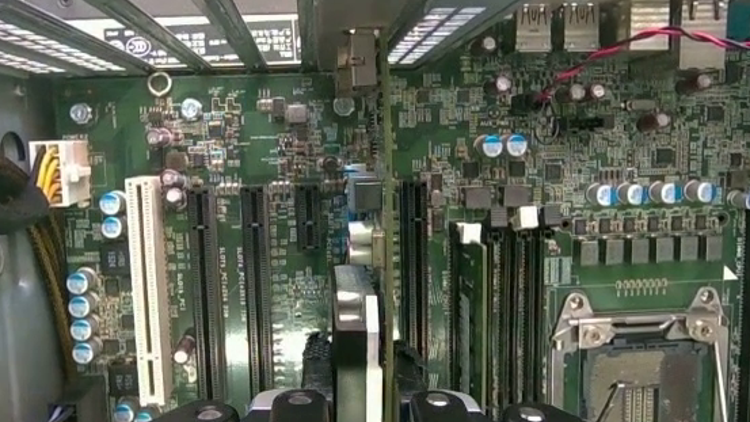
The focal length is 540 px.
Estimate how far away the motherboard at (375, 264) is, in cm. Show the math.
True size ≈ 27.4 cm
Edge pixels: (69, 264), (743, 264)
Size in the image = 743 − 69 = 674 px
Depth = focal length × true size / size in the image = 540 × 27.4 / 674 = 22.0 cm
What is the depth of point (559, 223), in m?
0.199
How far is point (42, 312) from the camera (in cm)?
20.3
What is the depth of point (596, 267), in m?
0.217
